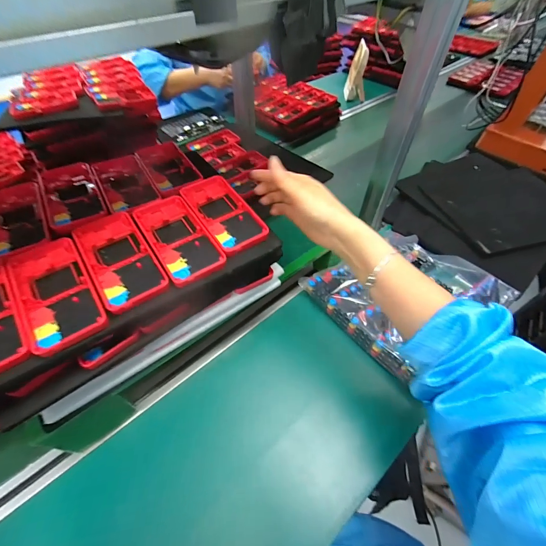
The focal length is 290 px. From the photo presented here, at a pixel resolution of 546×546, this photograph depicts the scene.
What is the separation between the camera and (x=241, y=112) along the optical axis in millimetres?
806

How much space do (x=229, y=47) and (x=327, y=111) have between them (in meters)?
0.741

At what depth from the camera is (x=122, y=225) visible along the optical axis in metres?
0.345

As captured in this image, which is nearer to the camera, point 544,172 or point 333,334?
point 333,334

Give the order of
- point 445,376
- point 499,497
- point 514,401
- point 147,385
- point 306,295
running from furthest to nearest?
point 306,295 → point 147,385 → point 445,376 → point 514,401 → point 499,497

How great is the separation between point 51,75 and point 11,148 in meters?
0.236

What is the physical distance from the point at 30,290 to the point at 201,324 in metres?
0.183

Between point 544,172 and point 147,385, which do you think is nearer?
point 147,385

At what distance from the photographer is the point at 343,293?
0.564m

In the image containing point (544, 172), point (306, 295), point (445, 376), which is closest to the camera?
point (445, 376)

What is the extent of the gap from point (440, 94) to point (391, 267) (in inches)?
61.29

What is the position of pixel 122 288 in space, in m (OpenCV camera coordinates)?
(-0.154, 0.016, 0.300)

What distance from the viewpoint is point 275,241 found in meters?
0.353

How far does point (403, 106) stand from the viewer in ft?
1.557

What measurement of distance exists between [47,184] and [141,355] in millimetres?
261

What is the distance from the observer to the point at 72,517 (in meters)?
0.423

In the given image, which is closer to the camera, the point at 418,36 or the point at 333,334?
the point at 418,36

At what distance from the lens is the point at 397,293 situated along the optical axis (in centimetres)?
34.2

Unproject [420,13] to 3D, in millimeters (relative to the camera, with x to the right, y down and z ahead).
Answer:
(203, -357, 403)

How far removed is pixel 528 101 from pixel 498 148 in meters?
0.140

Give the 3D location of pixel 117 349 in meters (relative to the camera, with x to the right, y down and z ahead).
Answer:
(-0.167, 0.082, 0.315)

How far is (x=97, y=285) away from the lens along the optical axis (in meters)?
0.292

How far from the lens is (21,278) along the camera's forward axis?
29.7 cm
